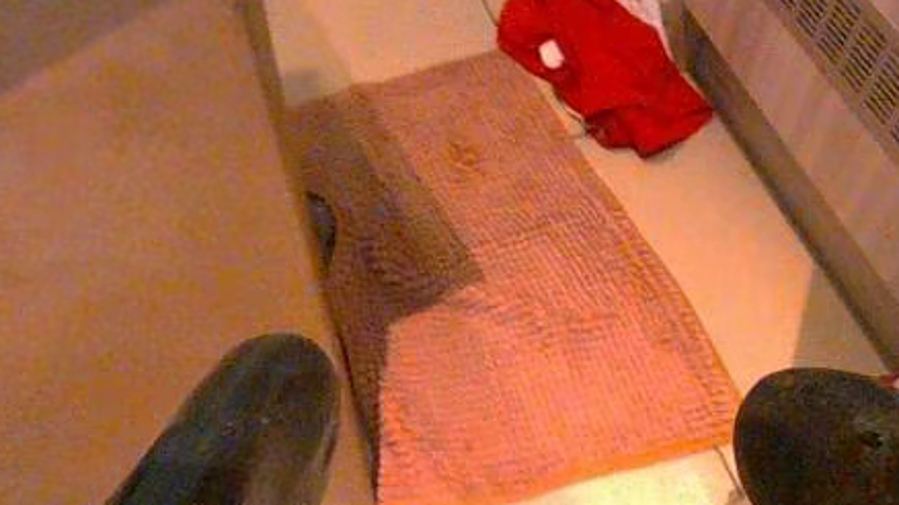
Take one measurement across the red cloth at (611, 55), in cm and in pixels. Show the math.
Physical span ≈ 12.7 cm
Edges: (567, 102), (643, 22)
Span in the image = √((643 − 567)² + (102 − 22)²) = 110 px
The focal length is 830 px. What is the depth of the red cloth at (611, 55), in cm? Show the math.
Depth = focal length × physical span / span in the image = 830 × 12.7 / 110 = 95.8 cm
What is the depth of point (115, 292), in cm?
35.9
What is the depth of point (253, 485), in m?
0.074
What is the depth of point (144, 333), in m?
0.386
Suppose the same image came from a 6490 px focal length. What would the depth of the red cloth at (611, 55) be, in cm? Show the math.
Depth = focal length × physical span / span in the image = 6490 × 12.7 / 110 = 749.3 cm
